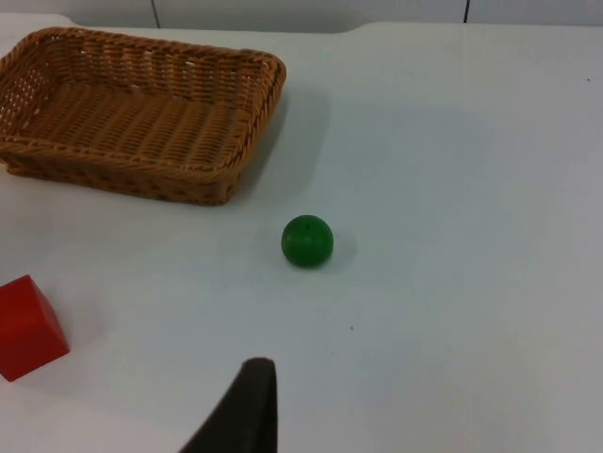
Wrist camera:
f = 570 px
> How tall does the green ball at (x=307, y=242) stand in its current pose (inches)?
I'd say 1.5 inches.
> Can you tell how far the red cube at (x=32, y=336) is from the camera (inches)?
Depth: 15.8 inches.
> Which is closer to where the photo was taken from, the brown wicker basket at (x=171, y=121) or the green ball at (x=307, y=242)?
The green ball.
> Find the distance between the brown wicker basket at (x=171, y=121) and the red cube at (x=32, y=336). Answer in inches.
11.0 inches
